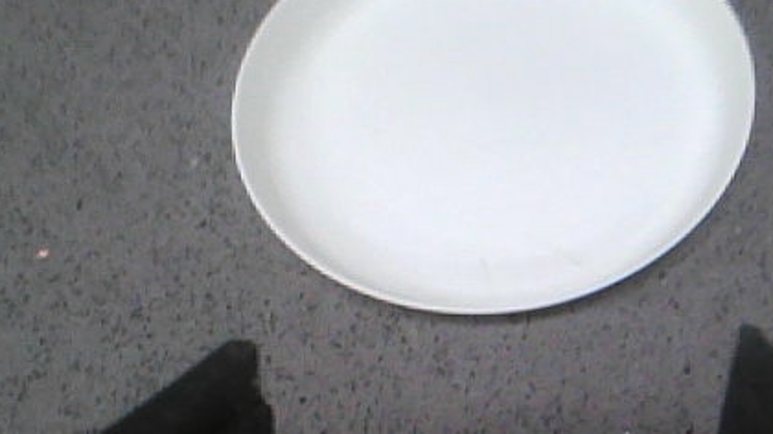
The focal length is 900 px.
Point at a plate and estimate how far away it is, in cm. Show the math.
Location: (492, 105)
Endpoints: (232, 107), (751, 107)
Apparent span = 751 − 232 = 519 px
Physical span ≈ 18.4 cm
Depth = focal length × physical span / apparent span = 900 × 18.4 / 519 = 31.9 cm
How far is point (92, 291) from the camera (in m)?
0.315
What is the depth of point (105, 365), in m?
0.300
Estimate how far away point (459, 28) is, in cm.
36.4
